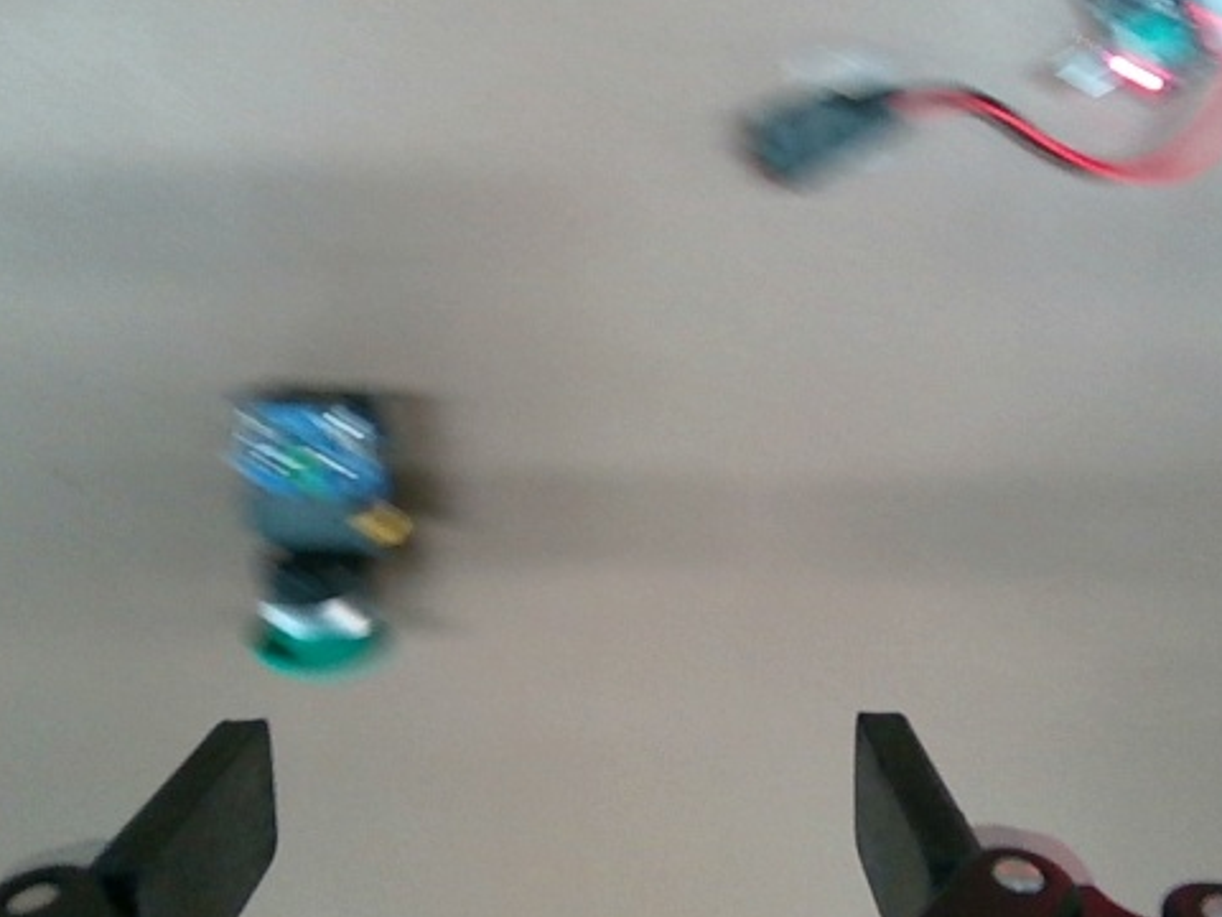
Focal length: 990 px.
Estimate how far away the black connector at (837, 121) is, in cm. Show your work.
Real span ≈ 4.1 cm
Edge pixels: (757, 162), (896, 92)
Span in the image = √((896 − 757)² + (162 − 92)²) = 156 px
Distance = focal length × real span ÷ span in the image = 990 × 4.1 ÷ 156 = 26.0 cm
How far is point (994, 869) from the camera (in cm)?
10.6
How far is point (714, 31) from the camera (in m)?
0.26
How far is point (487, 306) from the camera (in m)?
0.28
